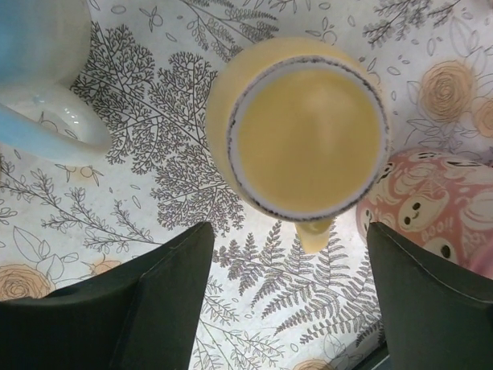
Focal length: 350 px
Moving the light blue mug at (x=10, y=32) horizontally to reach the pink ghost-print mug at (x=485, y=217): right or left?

right

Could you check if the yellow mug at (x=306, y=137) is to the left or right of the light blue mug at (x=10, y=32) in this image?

right

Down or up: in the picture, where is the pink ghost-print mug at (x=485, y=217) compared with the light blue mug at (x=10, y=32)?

down

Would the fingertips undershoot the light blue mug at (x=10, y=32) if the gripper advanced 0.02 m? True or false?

true

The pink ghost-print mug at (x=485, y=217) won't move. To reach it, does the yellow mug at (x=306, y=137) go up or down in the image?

down

